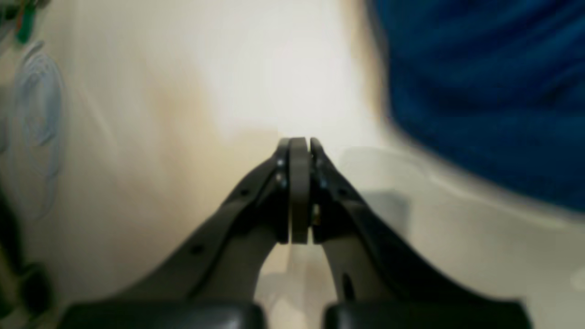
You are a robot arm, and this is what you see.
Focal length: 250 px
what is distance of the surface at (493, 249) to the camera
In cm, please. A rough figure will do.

11

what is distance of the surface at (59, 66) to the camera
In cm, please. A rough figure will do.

29

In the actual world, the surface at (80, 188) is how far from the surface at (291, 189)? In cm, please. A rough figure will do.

33

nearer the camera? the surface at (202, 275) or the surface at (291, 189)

surface at (202, 275)

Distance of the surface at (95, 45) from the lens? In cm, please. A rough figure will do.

24

